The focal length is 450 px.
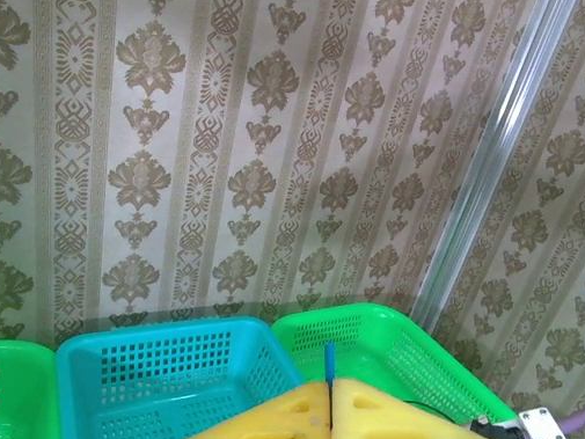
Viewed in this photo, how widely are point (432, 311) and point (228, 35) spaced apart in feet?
2.135

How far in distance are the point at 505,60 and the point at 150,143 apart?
56.1cm

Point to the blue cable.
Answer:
[328, 360]

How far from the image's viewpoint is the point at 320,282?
74.8 centimetres

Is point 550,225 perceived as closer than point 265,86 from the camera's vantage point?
No

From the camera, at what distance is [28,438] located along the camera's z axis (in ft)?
1.686

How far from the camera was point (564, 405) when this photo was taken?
26.11 inches

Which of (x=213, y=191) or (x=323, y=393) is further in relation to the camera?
(x=213, y=191)

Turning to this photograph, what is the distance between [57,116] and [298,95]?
0.888 feet

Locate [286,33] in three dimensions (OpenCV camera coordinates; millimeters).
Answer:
(-6, -216, 534)

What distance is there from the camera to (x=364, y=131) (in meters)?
0.650

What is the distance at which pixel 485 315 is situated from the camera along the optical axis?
2.605ft

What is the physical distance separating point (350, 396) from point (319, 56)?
1.769ft

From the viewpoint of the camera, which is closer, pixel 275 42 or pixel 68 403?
pixel 68 403

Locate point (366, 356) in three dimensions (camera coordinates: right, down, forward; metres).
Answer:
(0.130, 0.240, 0.776)

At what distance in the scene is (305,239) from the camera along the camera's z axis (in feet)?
2.266

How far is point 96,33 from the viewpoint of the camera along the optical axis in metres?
0.452

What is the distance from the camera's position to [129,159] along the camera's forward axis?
52.0cm
